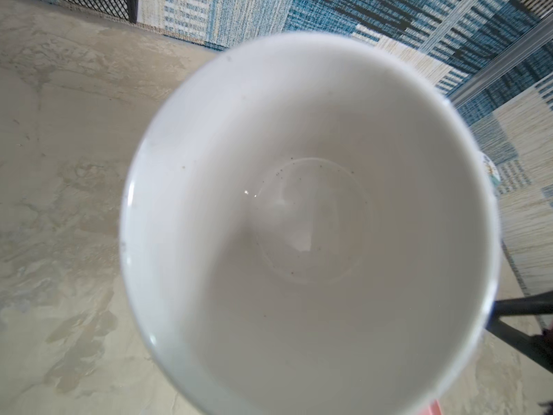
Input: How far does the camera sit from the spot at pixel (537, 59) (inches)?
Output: 20.3 inches
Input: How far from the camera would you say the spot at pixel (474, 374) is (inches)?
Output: 14.5 inches
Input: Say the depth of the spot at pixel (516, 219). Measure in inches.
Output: 22.0 inches
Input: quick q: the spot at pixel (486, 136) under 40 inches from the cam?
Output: yes
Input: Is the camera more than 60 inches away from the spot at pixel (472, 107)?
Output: no
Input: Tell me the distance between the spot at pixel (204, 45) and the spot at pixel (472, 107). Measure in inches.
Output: 28.4 inches
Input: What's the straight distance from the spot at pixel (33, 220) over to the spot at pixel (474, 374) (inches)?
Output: 24.1 inches
